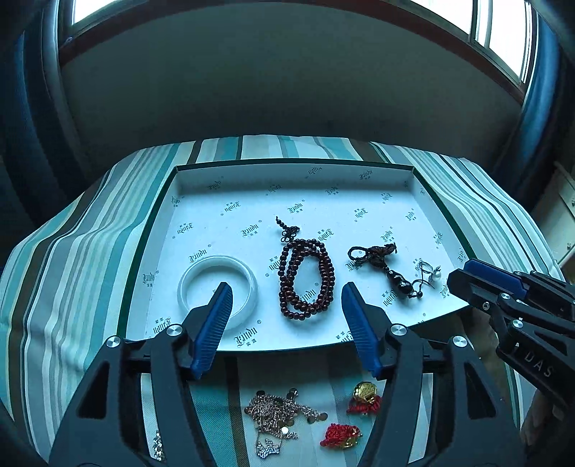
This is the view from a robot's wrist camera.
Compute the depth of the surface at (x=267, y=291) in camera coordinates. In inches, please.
7 inches.

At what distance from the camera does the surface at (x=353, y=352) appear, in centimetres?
15 centimetres.

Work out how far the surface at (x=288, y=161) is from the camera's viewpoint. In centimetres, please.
26 centimetres.

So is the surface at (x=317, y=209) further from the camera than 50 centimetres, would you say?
No.

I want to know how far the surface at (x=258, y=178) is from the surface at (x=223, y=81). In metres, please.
0.43 metres.

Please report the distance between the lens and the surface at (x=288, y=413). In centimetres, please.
12 centimetres.

